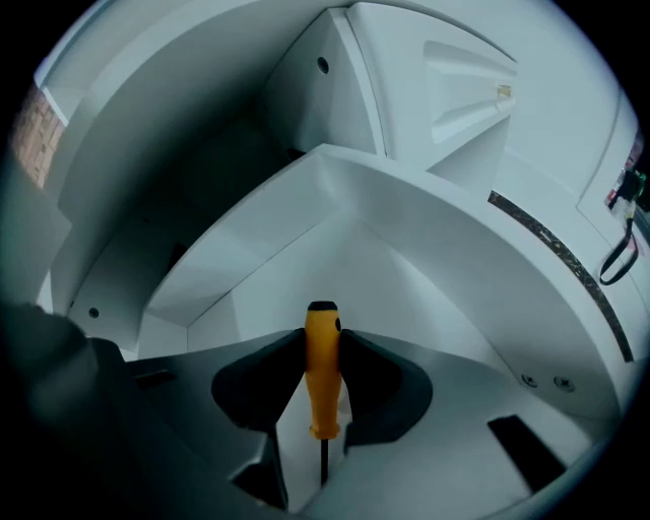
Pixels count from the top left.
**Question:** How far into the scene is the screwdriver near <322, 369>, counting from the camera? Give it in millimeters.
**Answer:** Approx. 94 millimeters

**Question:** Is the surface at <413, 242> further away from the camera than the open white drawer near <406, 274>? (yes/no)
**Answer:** No

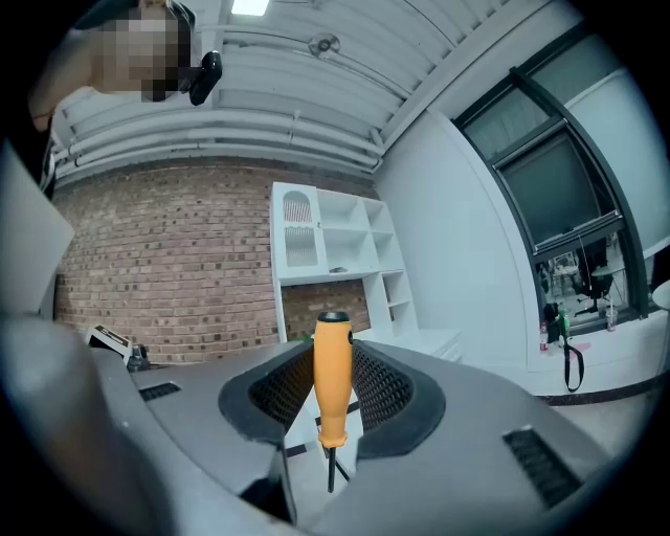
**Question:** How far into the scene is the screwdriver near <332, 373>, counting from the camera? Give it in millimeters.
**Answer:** Approx. 97 millimeters

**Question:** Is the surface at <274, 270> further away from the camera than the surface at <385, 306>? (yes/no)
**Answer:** No

